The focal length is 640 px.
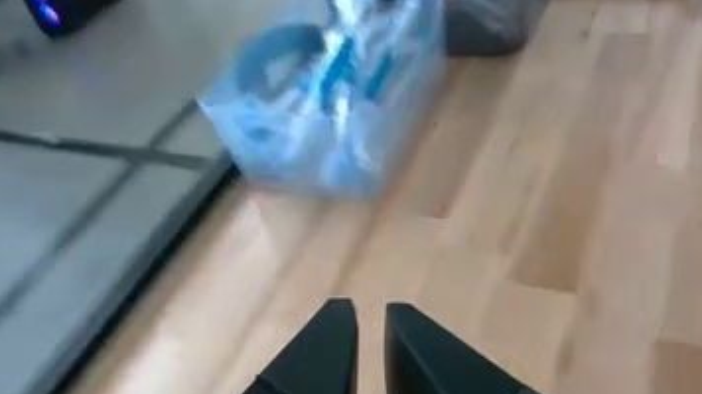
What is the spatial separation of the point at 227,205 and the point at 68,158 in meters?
2.112

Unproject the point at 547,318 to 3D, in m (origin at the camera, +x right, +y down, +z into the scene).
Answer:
(0.110, 0.069, 0.364)

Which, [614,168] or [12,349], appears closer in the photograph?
[614,168]

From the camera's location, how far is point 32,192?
2.249m

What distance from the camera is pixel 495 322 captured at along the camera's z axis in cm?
36.9

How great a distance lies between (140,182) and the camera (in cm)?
212.1

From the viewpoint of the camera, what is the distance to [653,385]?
32.0 cm

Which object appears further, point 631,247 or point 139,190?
point 139,190

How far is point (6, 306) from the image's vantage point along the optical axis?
1.803m

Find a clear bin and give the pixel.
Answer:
[328, 67]

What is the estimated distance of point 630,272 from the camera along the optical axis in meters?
0.375

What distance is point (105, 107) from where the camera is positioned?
8.574 ft

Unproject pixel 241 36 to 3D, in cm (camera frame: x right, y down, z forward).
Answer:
(-48.4, -70.2, 281.2)

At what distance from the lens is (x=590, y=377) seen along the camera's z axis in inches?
13.02

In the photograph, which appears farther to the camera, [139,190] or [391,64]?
[139,190]

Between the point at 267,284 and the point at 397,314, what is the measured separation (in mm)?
339

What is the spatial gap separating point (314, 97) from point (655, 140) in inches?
9.61

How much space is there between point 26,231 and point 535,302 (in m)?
2.077
